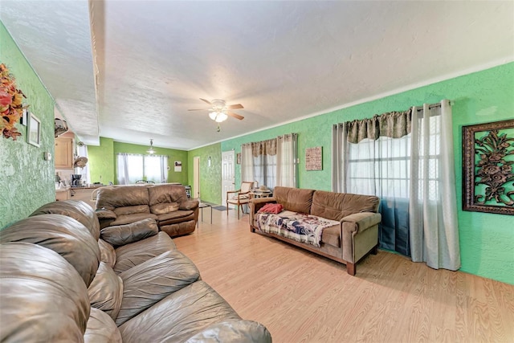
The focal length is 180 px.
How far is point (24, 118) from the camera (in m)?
1.440
